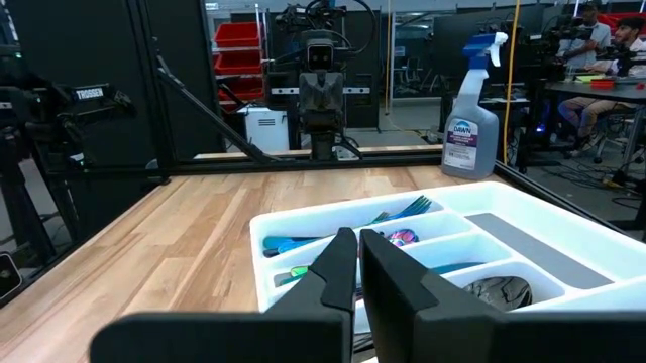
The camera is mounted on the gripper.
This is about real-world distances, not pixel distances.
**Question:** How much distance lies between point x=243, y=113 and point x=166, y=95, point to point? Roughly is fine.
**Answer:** My estimate is 142 centimeters.

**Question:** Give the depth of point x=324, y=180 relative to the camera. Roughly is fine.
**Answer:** It's about 69 centimeters away.

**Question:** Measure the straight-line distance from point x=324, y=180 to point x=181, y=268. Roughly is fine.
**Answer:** My estimate is 35 centimeters.

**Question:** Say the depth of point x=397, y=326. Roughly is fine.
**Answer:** The camera is 7 centimeters from point x=397, y=326.

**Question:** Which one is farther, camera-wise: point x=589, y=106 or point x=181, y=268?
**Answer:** Point x=589, y=106 lies farther out.

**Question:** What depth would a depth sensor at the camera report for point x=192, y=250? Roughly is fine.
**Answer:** 45 centimeters from the camera.

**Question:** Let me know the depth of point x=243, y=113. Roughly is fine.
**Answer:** Point x=243, y=113 sits about 210 centimeters away.

